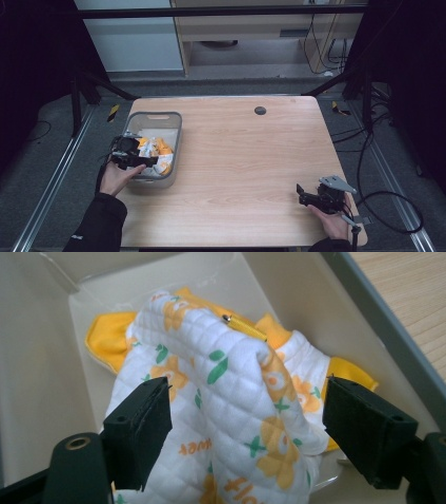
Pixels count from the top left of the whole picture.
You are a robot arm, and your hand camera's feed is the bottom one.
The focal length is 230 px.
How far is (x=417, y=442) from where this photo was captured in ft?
0.21

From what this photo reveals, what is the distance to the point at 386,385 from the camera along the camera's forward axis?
0.400 ft

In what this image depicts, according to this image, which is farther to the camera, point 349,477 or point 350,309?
point 349,477

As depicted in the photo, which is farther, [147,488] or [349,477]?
[349,477]

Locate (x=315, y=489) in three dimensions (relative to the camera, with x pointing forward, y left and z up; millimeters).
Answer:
(167, -68, -82)

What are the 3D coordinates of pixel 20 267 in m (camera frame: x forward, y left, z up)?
(0.161, 0.141, 0.077)

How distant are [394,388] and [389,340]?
0.03 metres

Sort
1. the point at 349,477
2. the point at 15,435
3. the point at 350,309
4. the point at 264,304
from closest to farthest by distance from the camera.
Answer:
the point at 15,435 < the point at 350,309 < the point at 349,477 < the point at 264,304

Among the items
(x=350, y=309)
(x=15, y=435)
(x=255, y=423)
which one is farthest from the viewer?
(x=350, y=309)

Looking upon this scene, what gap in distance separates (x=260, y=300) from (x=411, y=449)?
0.18 m

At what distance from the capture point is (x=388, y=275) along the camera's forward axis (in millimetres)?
234

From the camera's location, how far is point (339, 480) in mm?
163

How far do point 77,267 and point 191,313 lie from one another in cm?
15.2

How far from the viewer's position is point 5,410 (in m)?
0.11

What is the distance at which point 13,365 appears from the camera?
121 millimetres

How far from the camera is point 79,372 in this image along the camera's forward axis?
0.598 feet

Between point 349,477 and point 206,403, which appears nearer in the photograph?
point 206,403

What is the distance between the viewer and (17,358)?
12.5 cm

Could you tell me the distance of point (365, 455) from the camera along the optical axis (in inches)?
2.90

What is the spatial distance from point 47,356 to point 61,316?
0.187 feet

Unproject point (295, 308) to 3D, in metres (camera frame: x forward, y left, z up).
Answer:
(0.179, -0.056, 0.054)

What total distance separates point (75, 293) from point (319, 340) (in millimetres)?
217

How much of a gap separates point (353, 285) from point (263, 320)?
5.7cm
